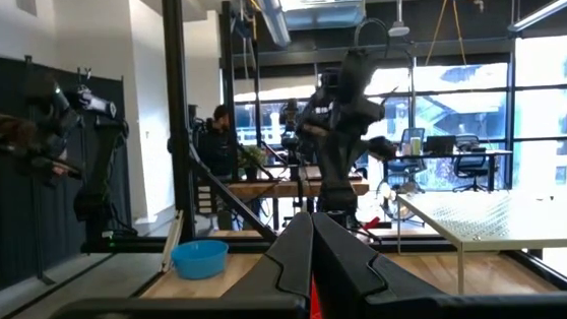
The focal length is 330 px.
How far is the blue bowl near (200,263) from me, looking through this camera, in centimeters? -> ~64.4 cm
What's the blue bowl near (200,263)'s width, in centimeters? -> ~10.5 cm
